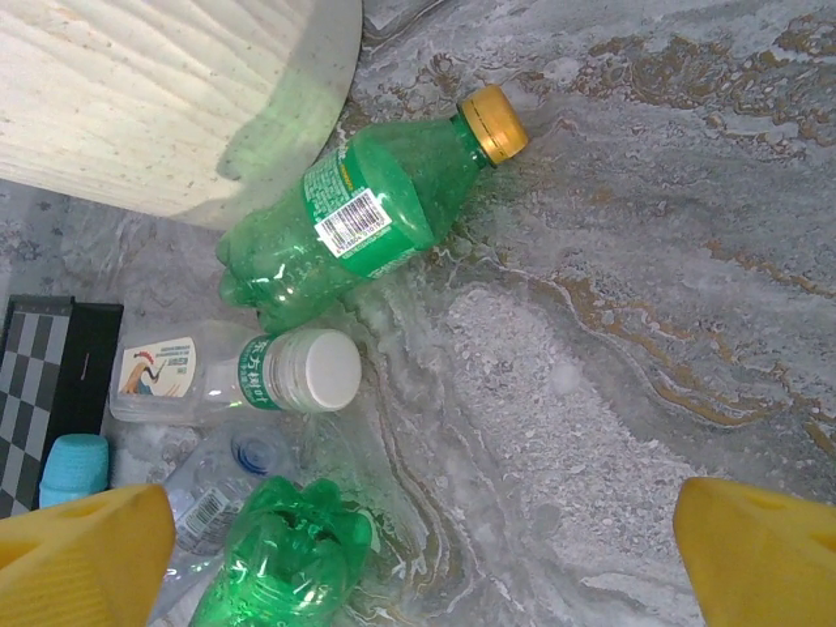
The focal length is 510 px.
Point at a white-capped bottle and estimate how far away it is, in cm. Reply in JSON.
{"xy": [180, 372], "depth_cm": 26.5}
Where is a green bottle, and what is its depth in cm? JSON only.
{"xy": [379, 201], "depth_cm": 21.0}
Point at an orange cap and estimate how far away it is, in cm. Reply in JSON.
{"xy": [491, 118], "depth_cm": 20.5}
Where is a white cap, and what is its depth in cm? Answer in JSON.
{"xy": [315, 371], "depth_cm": 23.2}
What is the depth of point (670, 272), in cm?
18.4
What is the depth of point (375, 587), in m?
0.240
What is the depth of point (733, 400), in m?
0.165
